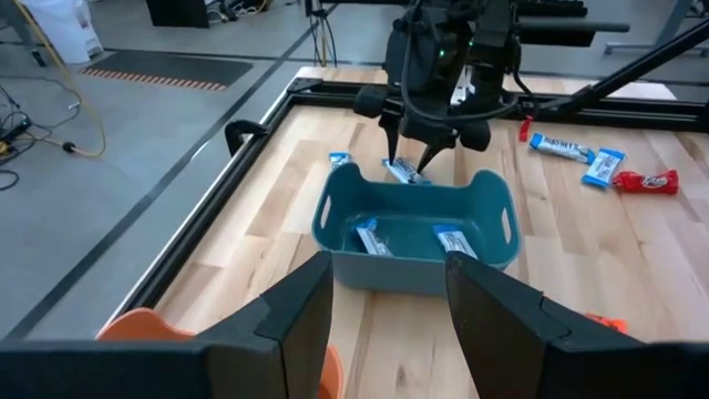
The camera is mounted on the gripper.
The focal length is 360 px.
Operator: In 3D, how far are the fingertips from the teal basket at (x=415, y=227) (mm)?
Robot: 350 mm
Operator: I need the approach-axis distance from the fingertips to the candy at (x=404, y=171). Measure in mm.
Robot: 427 mm
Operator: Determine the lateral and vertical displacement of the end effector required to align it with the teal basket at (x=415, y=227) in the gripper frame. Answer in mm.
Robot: right: 62 mm, then down: 129 mm
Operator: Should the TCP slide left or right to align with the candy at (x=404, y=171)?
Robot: right
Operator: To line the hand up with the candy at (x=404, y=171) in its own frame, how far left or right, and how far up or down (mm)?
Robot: right: 59 mm, then down: 84 mm
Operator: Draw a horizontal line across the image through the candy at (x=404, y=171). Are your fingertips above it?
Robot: no
